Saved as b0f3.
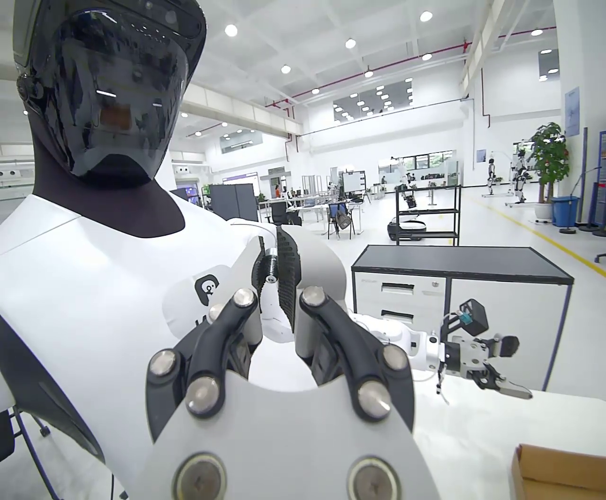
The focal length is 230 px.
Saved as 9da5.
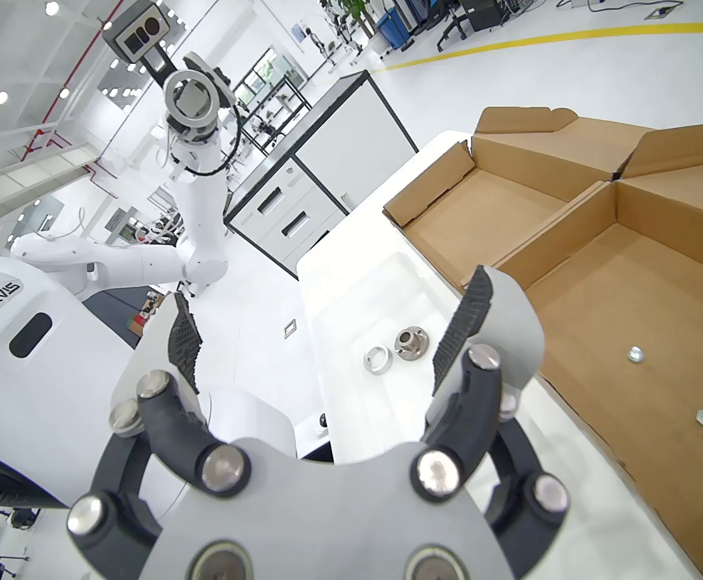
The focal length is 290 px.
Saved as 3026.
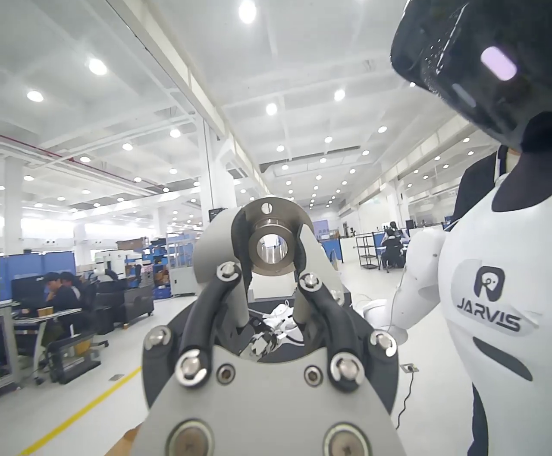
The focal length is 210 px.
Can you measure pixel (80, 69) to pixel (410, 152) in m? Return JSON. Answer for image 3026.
{"result_m": 9.380}
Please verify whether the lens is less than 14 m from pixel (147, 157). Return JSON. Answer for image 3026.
{"result": true}
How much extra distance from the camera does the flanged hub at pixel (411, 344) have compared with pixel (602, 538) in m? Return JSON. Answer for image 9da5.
{"result_m": 0.207}
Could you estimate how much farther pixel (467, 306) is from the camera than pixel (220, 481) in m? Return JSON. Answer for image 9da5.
{"result_m": 0.047}
